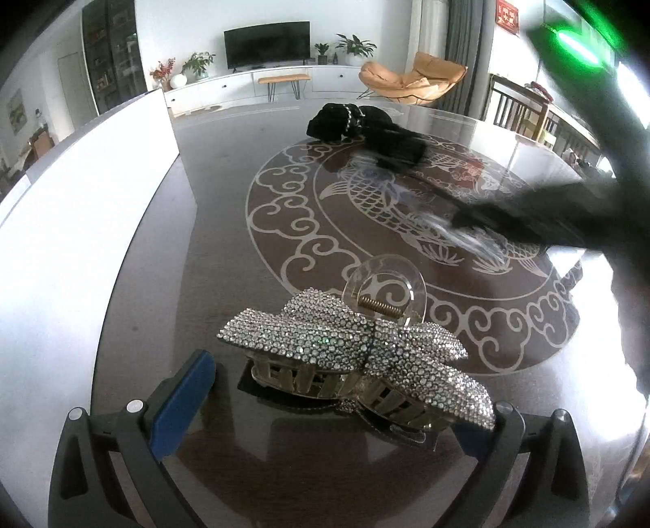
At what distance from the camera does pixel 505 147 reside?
0.326 meters

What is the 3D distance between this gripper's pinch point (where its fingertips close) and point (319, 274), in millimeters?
40

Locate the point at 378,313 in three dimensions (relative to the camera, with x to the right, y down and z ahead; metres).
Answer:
(0.029, 0.017, 0.119)

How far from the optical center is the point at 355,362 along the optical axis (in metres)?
0.078

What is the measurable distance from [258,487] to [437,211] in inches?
8.45

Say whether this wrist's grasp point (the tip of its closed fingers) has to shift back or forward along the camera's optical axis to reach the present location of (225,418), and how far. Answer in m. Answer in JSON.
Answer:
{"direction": "back", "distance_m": 0.036}

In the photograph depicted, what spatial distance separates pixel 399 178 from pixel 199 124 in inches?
14.13

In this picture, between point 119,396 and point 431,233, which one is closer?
point 119,396

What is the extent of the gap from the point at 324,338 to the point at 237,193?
16.1 centimetres

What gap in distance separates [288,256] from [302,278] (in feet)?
0.061

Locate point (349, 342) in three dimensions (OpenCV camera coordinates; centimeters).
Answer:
(1.0, 2.1, 8.2)

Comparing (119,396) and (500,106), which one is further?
(500,106)

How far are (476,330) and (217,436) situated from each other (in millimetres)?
144

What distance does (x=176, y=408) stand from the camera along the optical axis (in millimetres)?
69

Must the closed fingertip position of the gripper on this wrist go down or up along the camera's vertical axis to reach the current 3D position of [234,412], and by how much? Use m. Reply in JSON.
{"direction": "down", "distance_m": 0.025}

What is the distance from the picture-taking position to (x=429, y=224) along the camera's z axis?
17.1cm

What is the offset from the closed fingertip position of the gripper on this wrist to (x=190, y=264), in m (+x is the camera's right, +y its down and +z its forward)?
(-0.083, -0.044, 0.017)

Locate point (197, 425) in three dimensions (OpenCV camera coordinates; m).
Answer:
(-0.056, 0.068, 0.091)

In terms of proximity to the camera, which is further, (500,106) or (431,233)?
(500,106)

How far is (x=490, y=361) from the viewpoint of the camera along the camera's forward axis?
10.8cm

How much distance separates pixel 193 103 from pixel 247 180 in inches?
104.38

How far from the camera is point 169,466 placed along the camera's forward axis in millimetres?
76

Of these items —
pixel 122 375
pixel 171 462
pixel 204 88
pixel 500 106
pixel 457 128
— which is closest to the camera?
pixel 171 462

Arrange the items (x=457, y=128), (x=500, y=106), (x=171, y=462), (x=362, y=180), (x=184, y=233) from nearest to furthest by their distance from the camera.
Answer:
(x=171, y=462) → (x=184, y=233) → (x=362, y=180) → (x=457, y=128) → (x=500, y=106)

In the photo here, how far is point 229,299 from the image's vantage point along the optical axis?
13.2 cm

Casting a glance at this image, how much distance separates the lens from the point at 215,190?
0.198 meters

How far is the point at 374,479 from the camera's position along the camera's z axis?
0.258 feet
